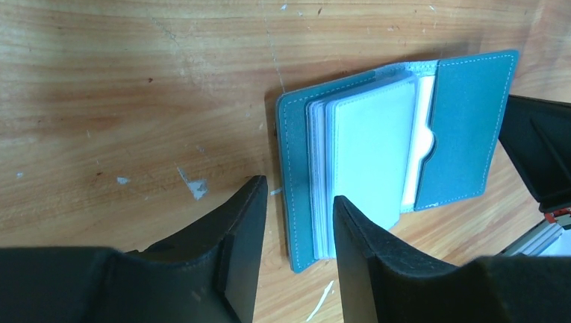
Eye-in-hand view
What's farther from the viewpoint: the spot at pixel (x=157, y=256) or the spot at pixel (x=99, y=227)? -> spot at pixel (x=99, y=227)
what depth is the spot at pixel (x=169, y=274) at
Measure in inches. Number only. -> 1.8
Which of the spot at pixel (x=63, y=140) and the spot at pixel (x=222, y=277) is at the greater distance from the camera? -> spot at pixel (x=63, y=140)
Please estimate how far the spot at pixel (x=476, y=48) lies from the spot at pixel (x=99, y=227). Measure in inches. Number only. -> 9.3
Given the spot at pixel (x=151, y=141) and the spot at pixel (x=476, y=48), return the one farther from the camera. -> spot at pixel (x=476, y=48)
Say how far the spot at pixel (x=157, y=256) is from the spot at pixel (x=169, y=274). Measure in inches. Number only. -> 1.1
